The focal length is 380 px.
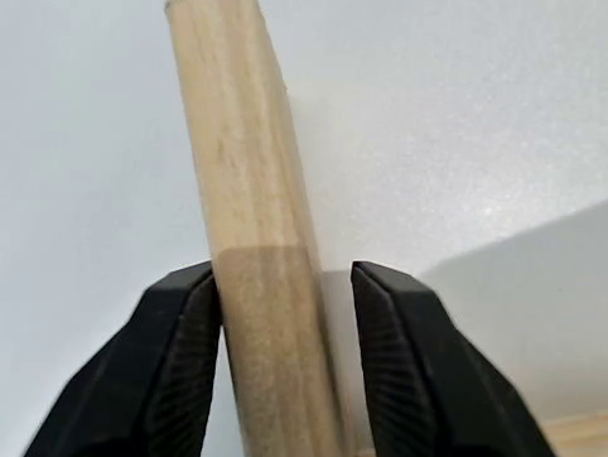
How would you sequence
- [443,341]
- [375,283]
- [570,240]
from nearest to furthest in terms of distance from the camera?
[443,341] → [375,283] → [570,240]

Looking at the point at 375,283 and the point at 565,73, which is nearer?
the point at 375,283

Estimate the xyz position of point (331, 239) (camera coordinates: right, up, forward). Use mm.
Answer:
(9, -3, 121)

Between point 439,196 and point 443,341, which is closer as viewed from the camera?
point 443,341

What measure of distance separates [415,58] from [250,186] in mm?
73

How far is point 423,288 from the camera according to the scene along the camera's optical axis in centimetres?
7.7

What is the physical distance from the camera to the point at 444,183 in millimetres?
116

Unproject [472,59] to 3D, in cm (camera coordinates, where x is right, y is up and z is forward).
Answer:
(5.0, 4.9, 12.0)

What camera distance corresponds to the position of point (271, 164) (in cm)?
8.6

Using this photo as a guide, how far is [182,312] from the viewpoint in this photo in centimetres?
7.0

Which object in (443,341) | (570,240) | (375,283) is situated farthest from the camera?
(570,240)

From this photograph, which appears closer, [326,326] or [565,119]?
[326,326]

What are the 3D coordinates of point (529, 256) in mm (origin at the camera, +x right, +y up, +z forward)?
(62, -8, 108)

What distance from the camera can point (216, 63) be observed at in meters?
0.09

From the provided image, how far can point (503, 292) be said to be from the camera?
108 mm

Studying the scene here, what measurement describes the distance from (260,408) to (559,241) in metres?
0.09

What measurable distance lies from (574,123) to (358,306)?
79mm

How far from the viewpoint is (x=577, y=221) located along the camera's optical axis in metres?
0.11

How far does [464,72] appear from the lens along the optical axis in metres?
0.12

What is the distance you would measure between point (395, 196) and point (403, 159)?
1.1 cm

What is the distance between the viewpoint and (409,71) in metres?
0.12

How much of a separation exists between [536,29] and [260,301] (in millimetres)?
110

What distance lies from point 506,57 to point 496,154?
0.03m
